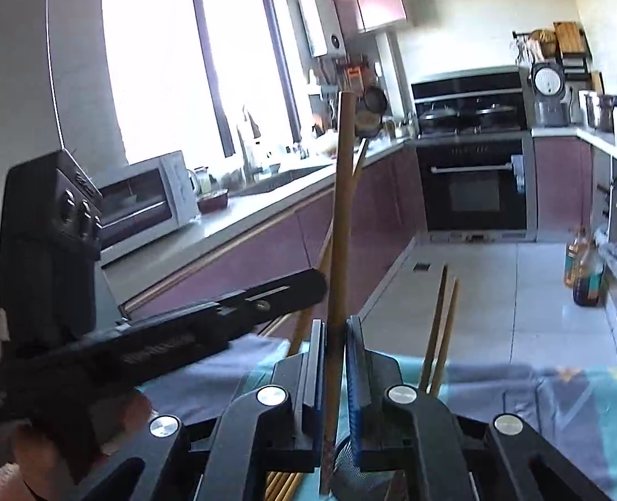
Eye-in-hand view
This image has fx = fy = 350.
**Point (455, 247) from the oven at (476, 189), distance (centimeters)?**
~46.0 centimeters

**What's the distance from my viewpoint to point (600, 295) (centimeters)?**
~128.6 centimeters

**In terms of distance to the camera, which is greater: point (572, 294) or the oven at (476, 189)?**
the oven at (476, 189)

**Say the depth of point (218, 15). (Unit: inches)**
~69.6 inches

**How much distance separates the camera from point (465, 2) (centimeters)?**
~204.9 centimeters

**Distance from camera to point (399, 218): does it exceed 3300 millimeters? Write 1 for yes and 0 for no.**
0

